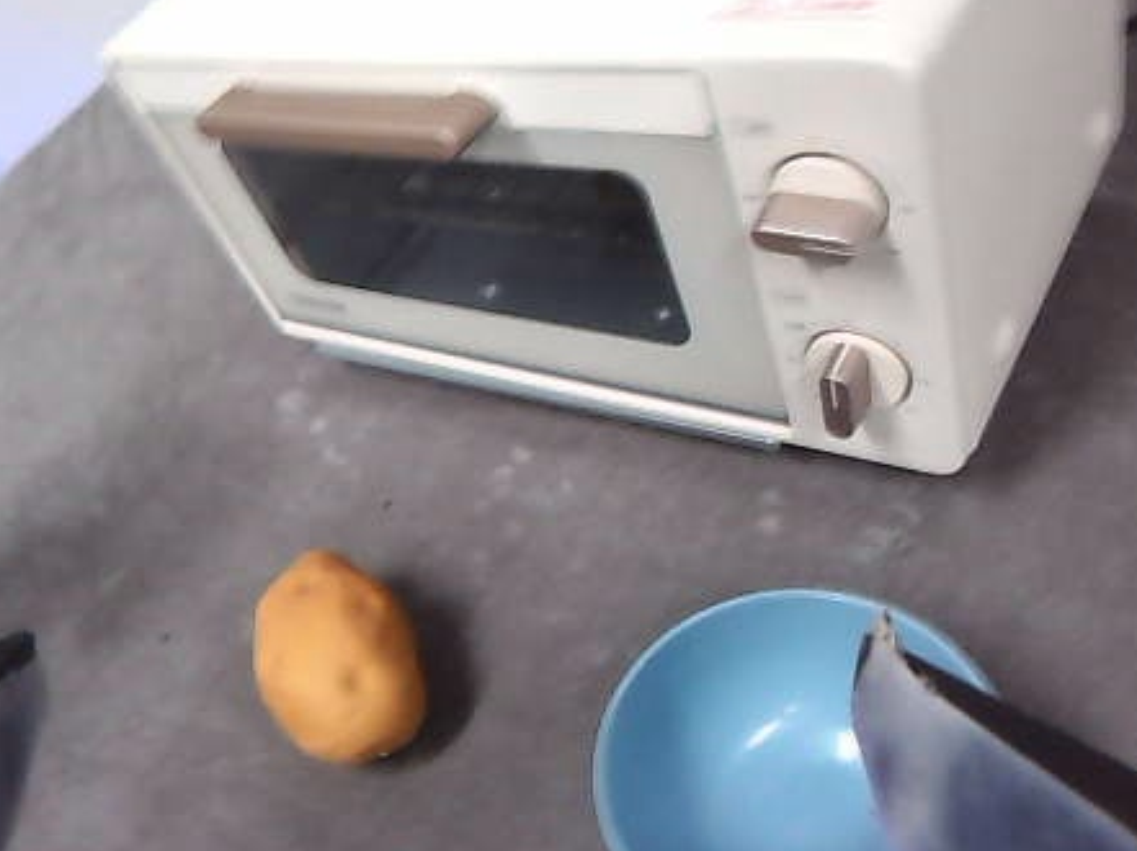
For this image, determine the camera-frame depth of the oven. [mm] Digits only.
374
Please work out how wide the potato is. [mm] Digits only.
67
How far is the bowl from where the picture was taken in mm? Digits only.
389
